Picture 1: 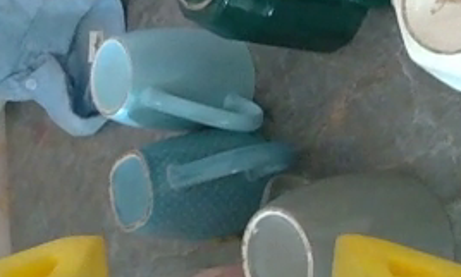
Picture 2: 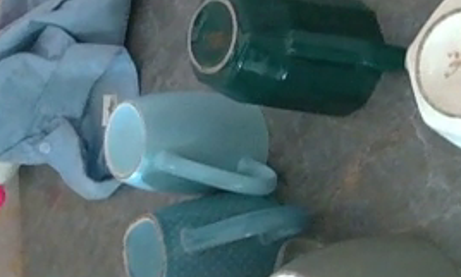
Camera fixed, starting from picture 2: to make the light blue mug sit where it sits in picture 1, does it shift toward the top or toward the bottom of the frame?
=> toward the top
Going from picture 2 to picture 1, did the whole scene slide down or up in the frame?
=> up
